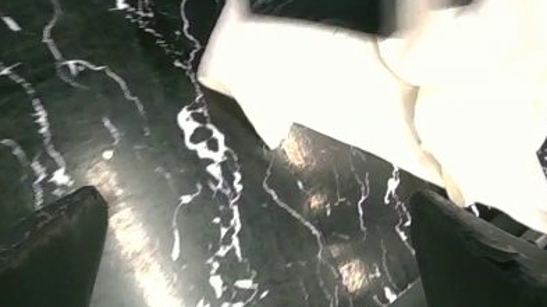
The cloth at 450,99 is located 12 inches from the end effector's fingertips.
